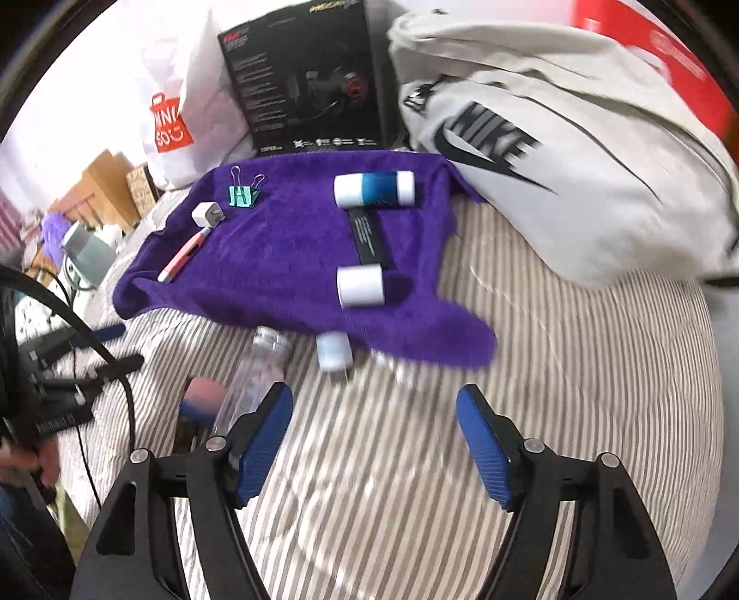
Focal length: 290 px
Range to the purple towel near x=296, y=273?
Answer: It's about 24.7 cm away.
Measure how far the teal binder clip near x=243, y=194 and the striped bed near x=578, y=393 are from each other.
Answer: That's roughly 39.9 cm.
I'd like the distance from the camera to the teal binder clip near x=243, y=194.
Answer: 30.1 cm or so.
For this image, is the camera closer to the slim pink pen near x=183, y=256 or not, when compared with the striped bed near x=578, y=393? Answer yes or no.
Answer: no
What is the distance between the camera and the white-and-blue cylinder near x=373, y=189?
Answer: Around 25.1 cm.
How far into the scene is the small white cylinder near x=360, y=286, counting from the camera?
Answer: Around 20.0 cm.
Where along the depth axis is the white plug adapter near x=208, y=215, counting from the camera?
Answer: 28.9 cm, roughly.
distance from camera to pixel x=578, y=257?
Answer: Pixel x=578, y=257 sits about 18.3 cm away.
